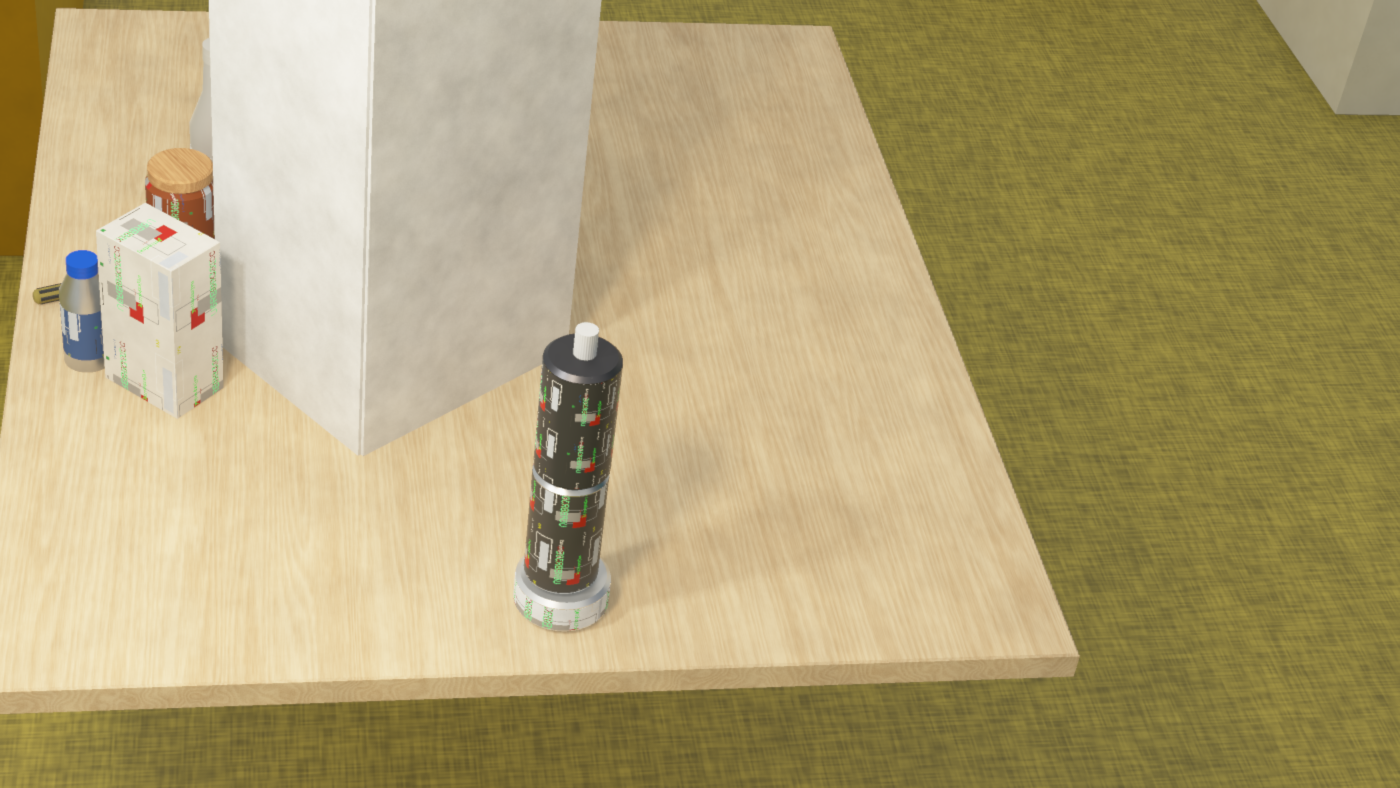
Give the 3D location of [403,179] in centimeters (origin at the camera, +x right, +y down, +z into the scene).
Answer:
(-26.0, -18.8, 195.8)

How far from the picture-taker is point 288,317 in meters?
2.111

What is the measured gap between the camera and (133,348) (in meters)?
2.116

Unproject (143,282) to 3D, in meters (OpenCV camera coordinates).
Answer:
(-0.512, -0.103, 2.056)

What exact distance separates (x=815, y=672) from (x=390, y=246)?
53.5cm

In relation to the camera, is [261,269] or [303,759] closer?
[261,269]

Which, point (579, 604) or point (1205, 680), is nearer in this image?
point (579, 604)

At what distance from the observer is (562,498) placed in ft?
6.173

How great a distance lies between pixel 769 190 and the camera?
8.401 feet

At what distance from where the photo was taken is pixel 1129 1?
4.459 m

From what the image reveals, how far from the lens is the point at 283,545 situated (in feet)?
6.607

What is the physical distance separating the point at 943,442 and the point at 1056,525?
0.987m

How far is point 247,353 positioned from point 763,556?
21.68 inches

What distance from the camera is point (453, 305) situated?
210.4 centimetres

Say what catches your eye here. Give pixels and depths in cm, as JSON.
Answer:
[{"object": "can", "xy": [577, 414], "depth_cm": 182.2}]

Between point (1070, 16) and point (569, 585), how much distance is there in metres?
2.731

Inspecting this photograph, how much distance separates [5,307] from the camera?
129.62 inches

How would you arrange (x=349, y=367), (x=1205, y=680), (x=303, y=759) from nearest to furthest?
(x=349, y=367) → (x=303, y=759) → (x=1205, y=680)
